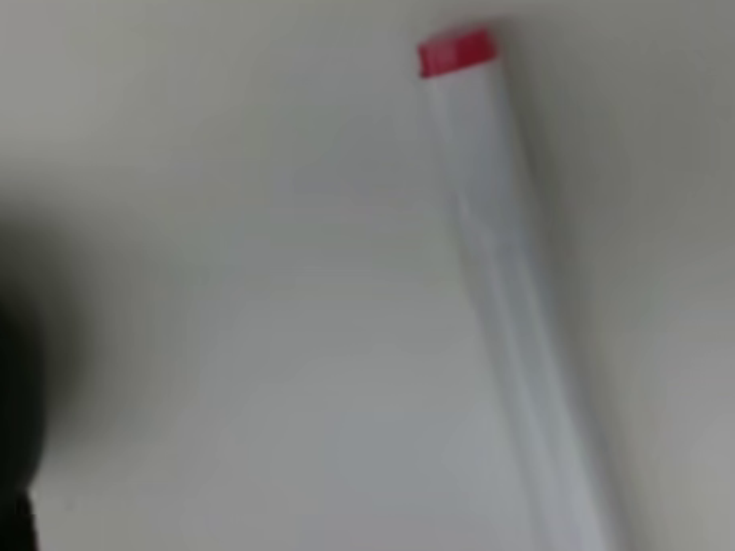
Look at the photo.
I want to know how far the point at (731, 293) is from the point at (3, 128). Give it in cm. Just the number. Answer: 14.7
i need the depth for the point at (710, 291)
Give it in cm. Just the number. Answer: 19.3
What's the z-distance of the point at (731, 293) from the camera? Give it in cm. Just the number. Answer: 19.2
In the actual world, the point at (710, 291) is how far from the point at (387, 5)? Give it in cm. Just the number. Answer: 8.4
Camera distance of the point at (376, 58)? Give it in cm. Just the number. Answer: 18.3
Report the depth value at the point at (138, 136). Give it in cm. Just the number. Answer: 19.3
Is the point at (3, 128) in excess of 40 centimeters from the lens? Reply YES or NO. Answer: NO
